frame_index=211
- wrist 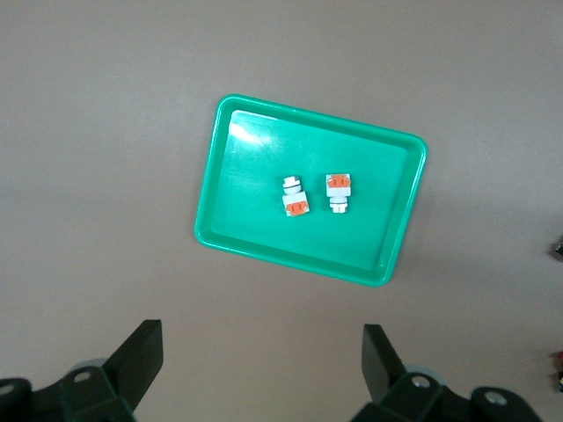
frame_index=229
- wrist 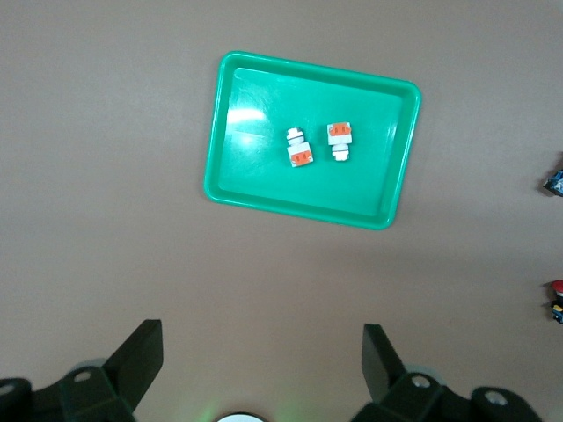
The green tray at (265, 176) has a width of 337 millimetres.
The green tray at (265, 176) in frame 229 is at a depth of 613 millimetres.
